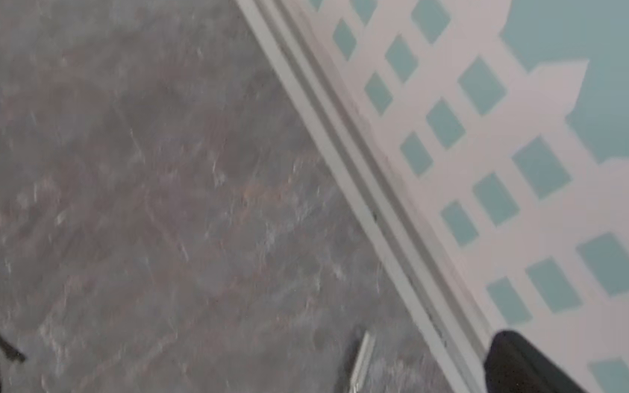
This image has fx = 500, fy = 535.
**Let me know the depth of the point at <337, 208>. Answer in a sentence.**
The depth is 397 mm.

**Figure out whether the point at <433, 206> or the point at <234, 291> is nearer the camera. Tell me briefly.**
the point at <234, 291>

**What depth does the camera see the point at <373, 265> at? Tell me briefly.**
389 mm or so.

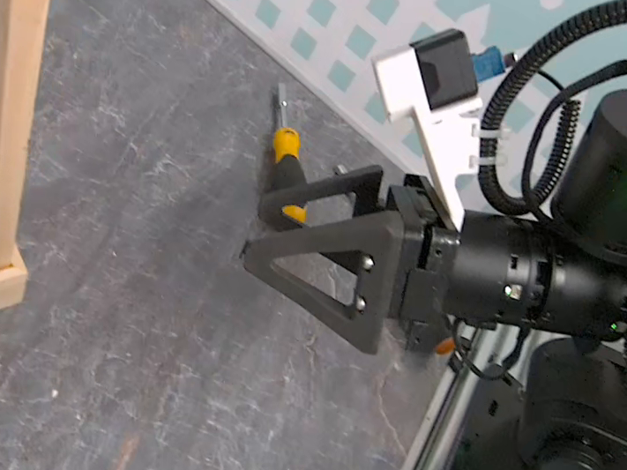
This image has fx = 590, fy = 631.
**Let me know the depth of the point at <85, 167>. Answer in a sentence.**
The depth is 465 mm.

**Figure out whether the point at <388, 275> or the point at <271, 110> is nearer the camera. Tell me briefly.**
the point at <388, 275>

**What depth does the camera see the point at <87, 3> at? Tell me briefly.**
574 mm or so.

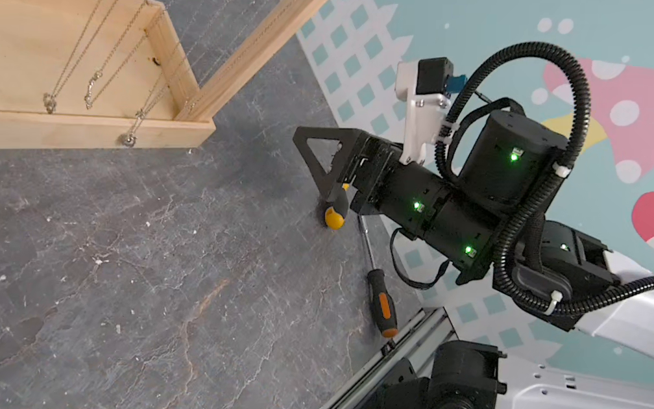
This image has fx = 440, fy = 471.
**Let me know the depth of the point at <525, 101>. Answer in a sentence.**
The depth is 740 mm.

**Figure out whether the point at <151, 53> or the point at <4, 176> is nearer the camera. Tell me briefly.**
the point at <4, 176>

**What depth does the camera see the point at <146, 364> at? Tell me briefly.**
328 mm or so.

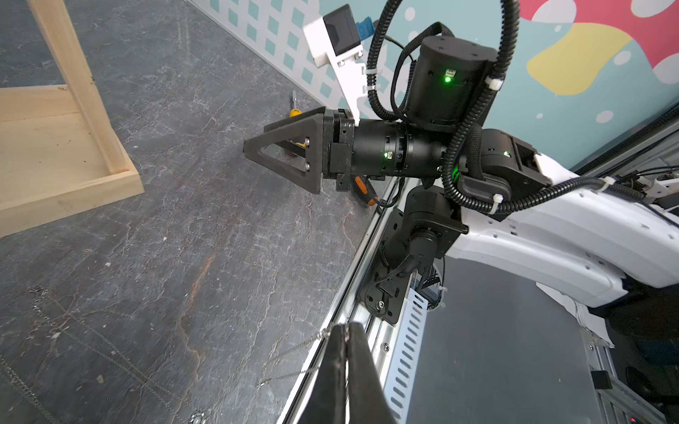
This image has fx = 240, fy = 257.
**Let me know the depth of the point at <190, 98>. Answer in a sentence.**
The depth is 414 mm.

**Figure out whether the point at <446, 211> or the point at <207, 21> is nearer the camera. Tell me briefly.**
the point at <446, 211>

**What depth does the camera see the point at <509, 312> at? Tell me briefly.**
462 mm or so.

